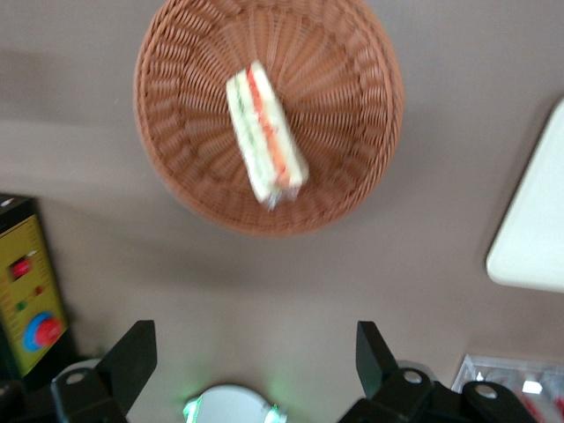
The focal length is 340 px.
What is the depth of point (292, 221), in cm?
44.6
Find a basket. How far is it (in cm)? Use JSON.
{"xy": [352, 168], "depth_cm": 42.2}
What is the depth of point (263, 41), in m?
0.384
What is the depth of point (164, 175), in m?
0.418
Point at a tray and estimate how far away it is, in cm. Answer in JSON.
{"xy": [533, 229], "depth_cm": 46.1}
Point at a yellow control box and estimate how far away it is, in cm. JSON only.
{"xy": [31, 300], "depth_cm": 50.9}
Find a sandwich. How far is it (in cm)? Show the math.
Position in the image: (265, 132)
Edges: (238, 146), (287, 124)
Size in the image = sqrt((287 - 238)**2 + (146 - 124)**2) = 54 px
Actual size ~ 5.6 cm
Distance from the camera = focal length * actual size / size in the image = 340 * 5.6 / 54 = 35.3 cm
